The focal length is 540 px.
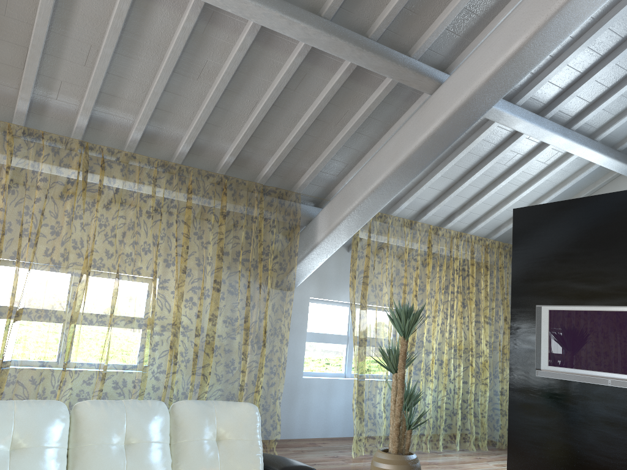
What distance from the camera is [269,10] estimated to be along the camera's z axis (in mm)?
3541

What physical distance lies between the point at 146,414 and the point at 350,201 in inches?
116

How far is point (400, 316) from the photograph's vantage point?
4.80 m

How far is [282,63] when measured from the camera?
167 inches

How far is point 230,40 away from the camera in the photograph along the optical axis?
3984mm

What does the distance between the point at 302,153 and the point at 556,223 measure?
8.09 ft

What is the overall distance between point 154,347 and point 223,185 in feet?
10.9

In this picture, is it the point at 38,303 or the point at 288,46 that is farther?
the point at 38,303

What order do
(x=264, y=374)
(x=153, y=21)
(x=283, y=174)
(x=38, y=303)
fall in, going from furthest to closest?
(x=264, y=374), (x=38, y=303), (x=283, y=174), (x=153, y=21)

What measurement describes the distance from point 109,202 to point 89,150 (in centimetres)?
101

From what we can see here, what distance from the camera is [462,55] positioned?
4.44 metres

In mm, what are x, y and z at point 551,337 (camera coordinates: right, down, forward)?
(2124, 916, 4848)

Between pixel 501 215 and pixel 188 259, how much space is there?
6013mm

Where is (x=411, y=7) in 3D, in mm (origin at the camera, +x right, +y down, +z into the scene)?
(724, -1680, 4000)

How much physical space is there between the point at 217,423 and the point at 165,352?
23.9 ft

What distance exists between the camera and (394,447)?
178 inches

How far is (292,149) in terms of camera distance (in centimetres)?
510

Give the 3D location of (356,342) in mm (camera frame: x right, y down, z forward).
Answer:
(1022, 2543, 12852)

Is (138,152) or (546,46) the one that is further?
(138,152)

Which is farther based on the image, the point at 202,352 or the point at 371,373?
the point at 371,373

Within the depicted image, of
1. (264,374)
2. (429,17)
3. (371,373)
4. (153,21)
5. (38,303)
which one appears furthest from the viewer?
(371,373)

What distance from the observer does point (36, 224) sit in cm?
951

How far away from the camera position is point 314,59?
4.25 m
